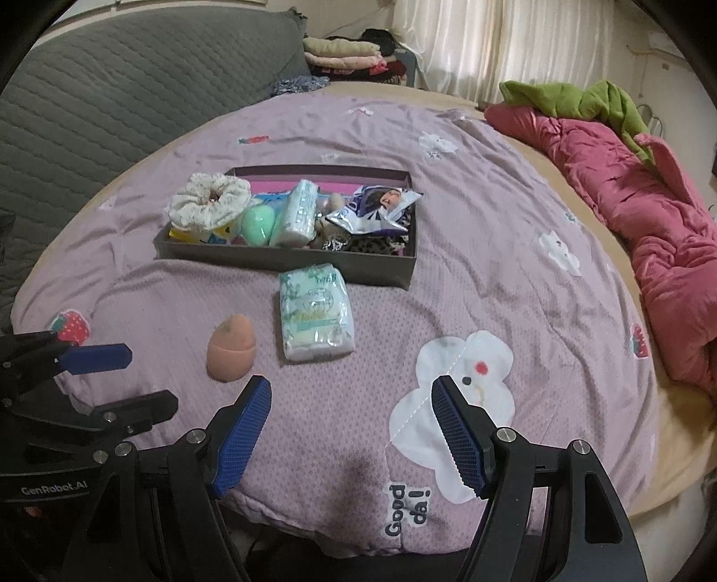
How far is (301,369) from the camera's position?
0.698 ft

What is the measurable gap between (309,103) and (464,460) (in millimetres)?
995

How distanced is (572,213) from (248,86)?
4.248 ft

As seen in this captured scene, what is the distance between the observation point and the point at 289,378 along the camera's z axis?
0.678 feet

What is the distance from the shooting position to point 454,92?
1.933 metres

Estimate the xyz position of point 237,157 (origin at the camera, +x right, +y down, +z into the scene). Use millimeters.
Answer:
(-240, -308, 473)

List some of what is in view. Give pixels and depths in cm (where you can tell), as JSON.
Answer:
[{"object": "frilly scrunchie", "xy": [210, 201]}, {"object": "lilac bedspread", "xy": [448, 277], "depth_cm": 26.9}, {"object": "grey box", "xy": [287, 261], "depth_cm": 25.3}, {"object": "crumpled foil pouch", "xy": [380, 208], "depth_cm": 23.5}, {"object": "green sponge egg", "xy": [259, 227], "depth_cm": 26.8}]

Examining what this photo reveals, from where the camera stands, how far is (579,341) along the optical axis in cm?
22.4

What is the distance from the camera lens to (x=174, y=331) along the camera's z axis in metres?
0.227

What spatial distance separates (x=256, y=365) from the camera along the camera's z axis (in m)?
0.213

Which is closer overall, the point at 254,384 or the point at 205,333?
the point at 254,384

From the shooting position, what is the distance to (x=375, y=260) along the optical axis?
24.1cm

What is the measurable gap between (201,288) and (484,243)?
0.334 meters

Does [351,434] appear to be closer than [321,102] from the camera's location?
Yes

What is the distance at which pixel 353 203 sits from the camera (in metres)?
0.256

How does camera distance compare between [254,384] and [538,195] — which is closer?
[254,384]

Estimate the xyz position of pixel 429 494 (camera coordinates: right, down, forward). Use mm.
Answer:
(52, 127, 151)

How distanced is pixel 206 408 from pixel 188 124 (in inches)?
37.68
